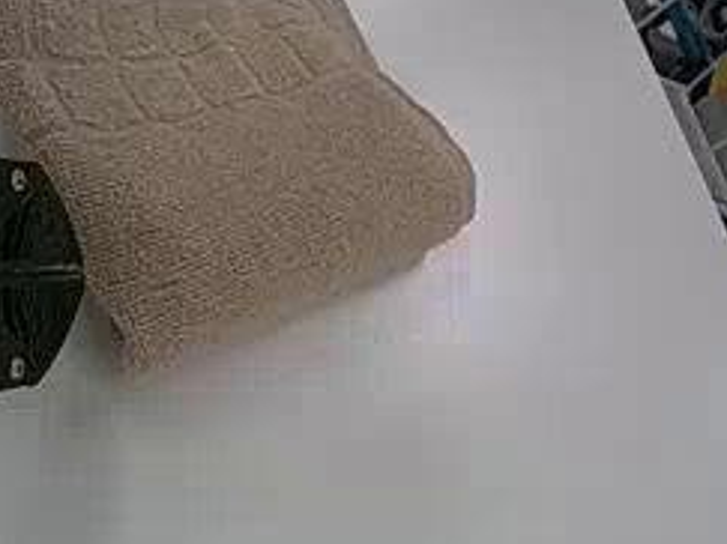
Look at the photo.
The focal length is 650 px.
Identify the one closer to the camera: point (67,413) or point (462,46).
point (67,413)
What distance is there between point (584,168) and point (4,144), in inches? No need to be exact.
about 13 inches
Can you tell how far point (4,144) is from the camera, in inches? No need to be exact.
about 9 inches
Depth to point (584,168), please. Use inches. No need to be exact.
about 17 inches
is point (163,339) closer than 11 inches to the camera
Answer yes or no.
yes
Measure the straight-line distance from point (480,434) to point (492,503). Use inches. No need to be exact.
about 1 inch
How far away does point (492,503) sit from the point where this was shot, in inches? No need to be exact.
about 11 inches
